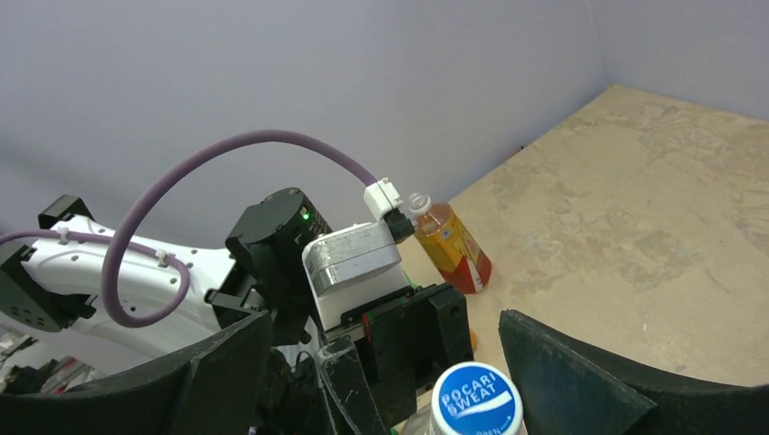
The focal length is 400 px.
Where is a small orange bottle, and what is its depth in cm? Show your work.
Position in the image: (460, 260)
Edges: (429, 255), (465, 228)
Size in pixels = sqrt((465 - 429)^2 + (255 - 228)^2) = 45 px
Actual size ≈ 6.3 cm
Depth = focal length * actual size / size in pixels = 400 * 6.3 / 45 = 56.0 cm
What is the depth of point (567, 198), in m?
0.630
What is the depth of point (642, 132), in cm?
63.8
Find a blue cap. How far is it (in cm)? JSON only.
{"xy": [476, 398], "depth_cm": 12.7}
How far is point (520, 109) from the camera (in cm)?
76.7
